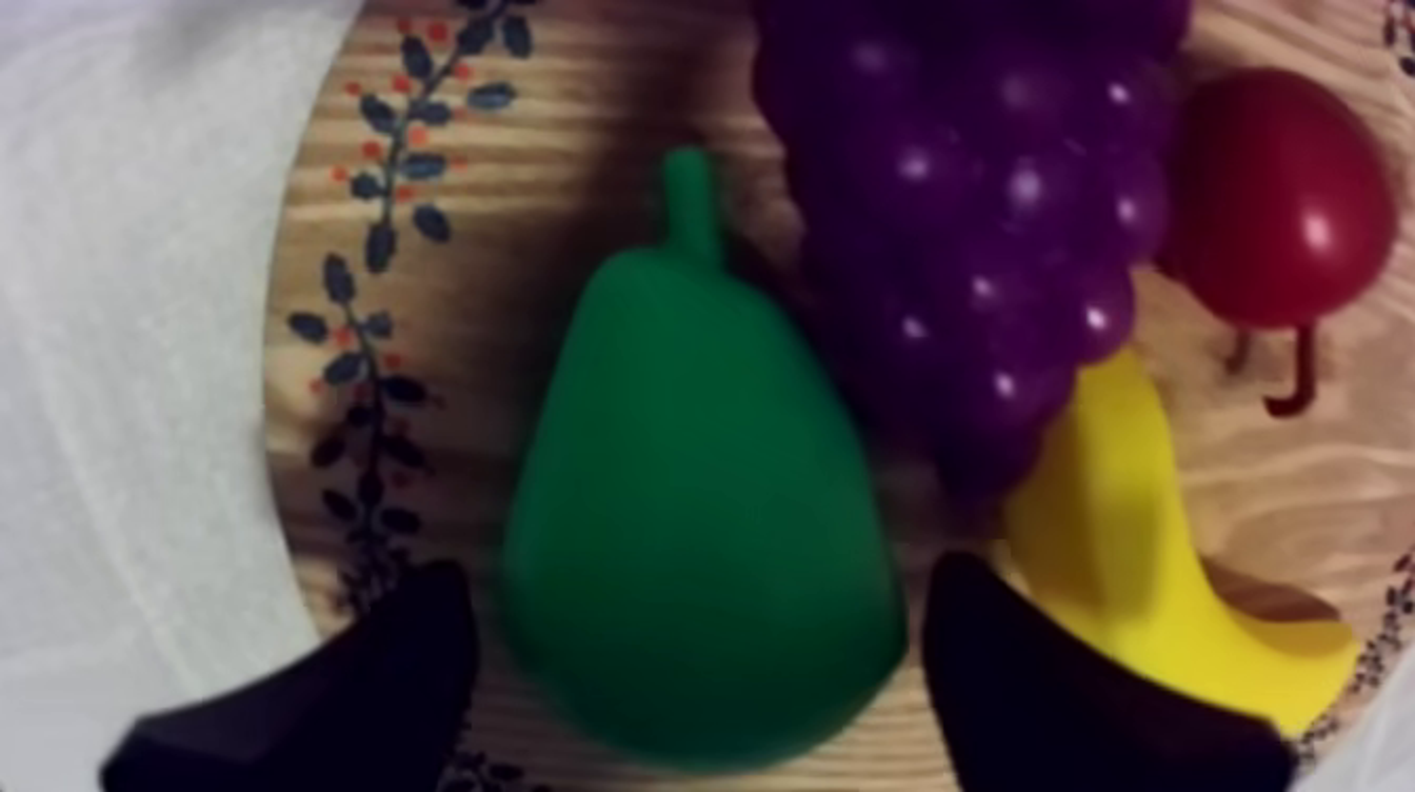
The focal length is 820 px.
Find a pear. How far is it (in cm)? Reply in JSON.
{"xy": [695, 550], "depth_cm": 10.2}
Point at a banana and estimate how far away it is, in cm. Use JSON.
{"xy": [1138, 571], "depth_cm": 12.7}
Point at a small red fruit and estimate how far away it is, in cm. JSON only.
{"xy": [1274, 199], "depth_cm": 10.6}
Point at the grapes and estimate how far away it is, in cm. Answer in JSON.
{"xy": [971, 188], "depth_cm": 9.5}
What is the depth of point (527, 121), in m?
0.123
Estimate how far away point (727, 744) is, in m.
0.109
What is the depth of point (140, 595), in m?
0.146
